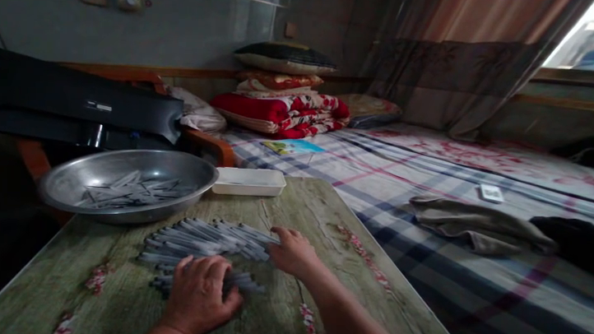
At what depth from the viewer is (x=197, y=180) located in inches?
25.95

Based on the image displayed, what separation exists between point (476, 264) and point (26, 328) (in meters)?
0.85

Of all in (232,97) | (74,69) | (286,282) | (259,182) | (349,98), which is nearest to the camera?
(286,282)

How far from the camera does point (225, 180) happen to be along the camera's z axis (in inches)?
30.60

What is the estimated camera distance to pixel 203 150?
1273 mm

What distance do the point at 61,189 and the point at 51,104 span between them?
0.55 metres

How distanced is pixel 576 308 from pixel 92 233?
3.205 ft

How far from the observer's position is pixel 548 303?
55.6cm

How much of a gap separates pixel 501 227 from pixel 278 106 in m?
1.00

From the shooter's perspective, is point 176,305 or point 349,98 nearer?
point 176,305

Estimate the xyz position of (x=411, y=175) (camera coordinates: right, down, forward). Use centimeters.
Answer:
(44.4, 5.6, 112.1)

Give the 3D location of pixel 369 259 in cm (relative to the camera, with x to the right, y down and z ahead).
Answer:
(14.4, 25.3, 52.3)

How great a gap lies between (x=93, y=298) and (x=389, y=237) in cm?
67.1

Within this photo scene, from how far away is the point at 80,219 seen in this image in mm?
470

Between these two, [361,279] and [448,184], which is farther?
[448,184]

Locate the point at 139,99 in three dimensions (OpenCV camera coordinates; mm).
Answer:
(-688, -389, 1073)

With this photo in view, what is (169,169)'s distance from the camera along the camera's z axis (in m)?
0.63

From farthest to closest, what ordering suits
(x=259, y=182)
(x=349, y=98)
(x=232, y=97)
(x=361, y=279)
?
(x=349, y=98) → (x=232, y=97) → (x=259, y=182) → (x=361, y=279)

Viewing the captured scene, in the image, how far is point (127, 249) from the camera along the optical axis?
420 millimetres

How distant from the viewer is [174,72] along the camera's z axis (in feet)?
4.10

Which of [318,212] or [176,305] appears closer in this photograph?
[176,305]

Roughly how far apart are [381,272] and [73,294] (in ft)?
1.75

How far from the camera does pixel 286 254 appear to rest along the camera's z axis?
0.38m
